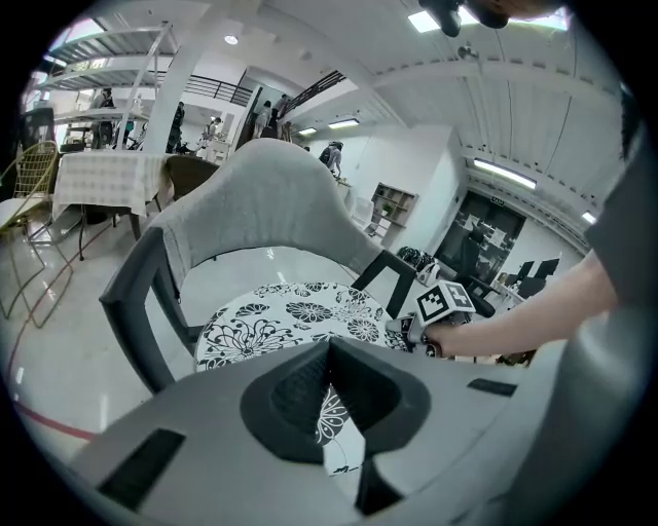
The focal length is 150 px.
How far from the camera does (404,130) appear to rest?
2520mm

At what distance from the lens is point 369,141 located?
127.28 inches

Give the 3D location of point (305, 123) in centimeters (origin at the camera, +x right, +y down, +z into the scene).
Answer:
(-74.0, -475.5, 436.2)

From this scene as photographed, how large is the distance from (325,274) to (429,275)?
6.483 feet

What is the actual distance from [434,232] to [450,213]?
38.83 inches

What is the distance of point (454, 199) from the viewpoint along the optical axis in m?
3.27

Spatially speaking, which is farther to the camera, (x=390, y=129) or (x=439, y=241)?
(x=439, y=241)

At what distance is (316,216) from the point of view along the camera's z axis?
0.43m

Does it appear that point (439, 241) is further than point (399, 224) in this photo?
Yes

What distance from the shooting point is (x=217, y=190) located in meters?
0.22

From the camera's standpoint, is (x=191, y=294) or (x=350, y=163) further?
(x=350, y=163)

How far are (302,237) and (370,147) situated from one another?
401.6 cm

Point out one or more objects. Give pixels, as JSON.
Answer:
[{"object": "fabric", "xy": [333, 420]}]

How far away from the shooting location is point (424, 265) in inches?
98.94

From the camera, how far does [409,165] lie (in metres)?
2.53

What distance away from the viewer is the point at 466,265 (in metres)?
1.37

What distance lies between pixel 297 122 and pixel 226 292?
20.310ft

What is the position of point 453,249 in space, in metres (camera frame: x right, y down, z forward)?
(3.845, -0.332, 3.954)
